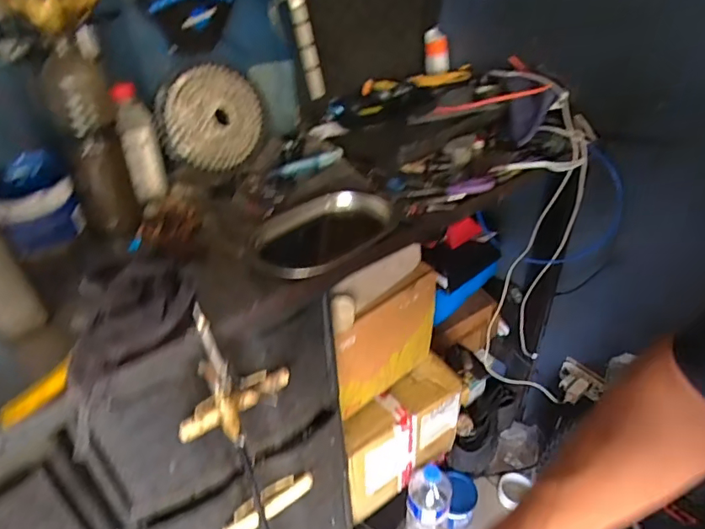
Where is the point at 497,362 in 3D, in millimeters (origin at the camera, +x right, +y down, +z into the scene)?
(386, 262, 1321)

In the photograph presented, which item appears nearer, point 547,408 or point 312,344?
point 312,344

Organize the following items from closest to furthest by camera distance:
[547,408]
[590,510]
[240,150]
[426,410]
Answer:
[590,510] < [240,150] < [426,410] < [547,408]

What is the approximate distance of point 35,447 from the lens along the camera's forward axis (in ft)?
1.517

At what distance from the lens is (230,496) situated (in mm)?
666

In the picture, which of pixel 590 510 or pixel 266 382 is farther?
pixel 266 382

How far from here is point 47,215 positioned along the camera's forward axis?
65.5 centimetres

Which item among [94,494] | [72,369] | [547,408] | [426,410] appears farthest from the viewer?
[547,408]

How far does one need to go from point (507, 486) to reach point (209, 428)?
967 millimetres

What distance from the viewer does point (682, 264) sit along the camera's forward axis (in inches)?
29.74

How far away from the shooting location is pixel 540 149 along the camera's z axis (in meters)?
0.862

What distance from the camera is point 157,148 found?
2.505 feet

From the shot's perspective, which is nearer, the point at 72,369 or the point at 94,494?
the point at 72,369

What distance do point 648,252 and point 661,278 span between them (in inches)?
1.93

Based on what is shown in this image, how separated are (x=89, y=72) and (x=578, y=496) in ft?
2.314

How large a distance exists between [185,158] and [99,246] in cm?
19.8

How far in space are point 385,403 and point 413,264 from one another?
312 millimetres

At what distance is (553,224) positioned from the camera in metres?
0.908

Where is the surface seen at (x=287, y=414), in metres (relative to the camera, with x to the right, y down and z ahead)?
(-0.092, 0.211, 0.693)

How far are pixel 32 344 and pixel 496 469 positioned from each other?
112.2 centimetres

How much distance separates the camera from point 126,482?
572 millimetres

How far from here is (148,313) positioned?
0.506 meters

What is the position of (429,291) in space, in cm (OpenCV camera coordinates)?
(13.6, 4.9, 87.6)
